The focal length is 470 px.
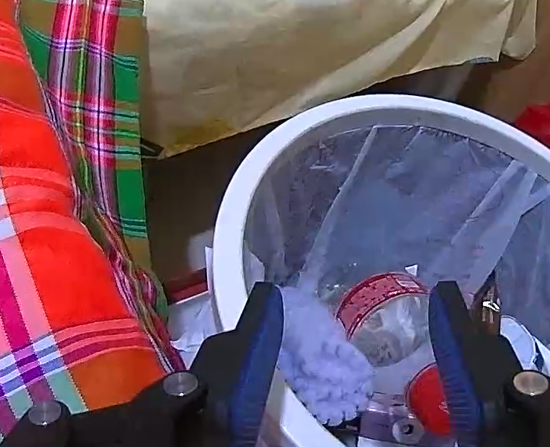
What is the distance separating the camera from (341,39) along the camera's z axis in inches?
23.32

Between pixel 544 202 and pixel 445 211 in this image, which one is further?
pixel 445 211

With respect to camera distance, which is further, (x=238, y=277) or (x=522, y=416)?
(x=238, y=277)

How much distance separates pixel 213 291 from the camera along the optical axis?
6.95 inches

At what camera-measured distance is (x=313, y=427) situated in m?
0.145

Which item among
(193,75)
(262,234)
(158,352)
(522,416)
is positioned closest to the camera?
(522,416)

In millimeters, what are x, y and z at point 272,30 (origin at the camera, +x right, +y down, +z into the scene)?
(-8, -225, 523)

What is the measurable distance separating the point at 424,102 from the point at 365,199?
0.076 metres

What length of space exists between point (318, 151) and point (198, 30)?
29.5 centimetres

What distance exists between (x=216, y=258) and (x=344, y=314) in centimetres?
8.3

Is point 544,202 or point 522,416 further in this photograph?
point 544,202

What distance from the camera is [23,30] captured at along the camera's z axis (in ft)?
1.059

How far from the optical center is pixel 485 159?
28.2 cm

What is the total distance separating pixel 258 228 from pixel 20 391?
0.134 m

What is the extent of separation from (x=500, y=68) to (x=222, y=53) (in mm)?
711

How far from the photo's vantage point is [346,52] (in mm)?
617

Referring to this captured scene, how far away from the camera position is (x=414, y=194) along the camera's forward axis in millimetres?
310

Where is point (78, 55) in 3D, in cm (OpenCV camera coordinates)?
(-17.5, -13.7, 36.3)

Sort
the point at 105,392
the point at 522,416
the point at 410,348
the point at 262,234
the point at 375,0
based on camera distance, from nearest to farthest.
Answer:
the point at 522,416, the point at 105,392, the point at 410,348, the point at 262,234, the point at 375,0

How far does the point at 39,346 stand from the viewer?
0.143m

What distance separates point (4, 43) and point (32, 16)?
12.2 cm

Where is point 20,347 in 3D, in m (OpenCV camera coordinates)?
(-0.089, 0.044, 0.141)

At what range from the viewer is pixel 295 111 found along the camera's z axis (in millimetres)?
636
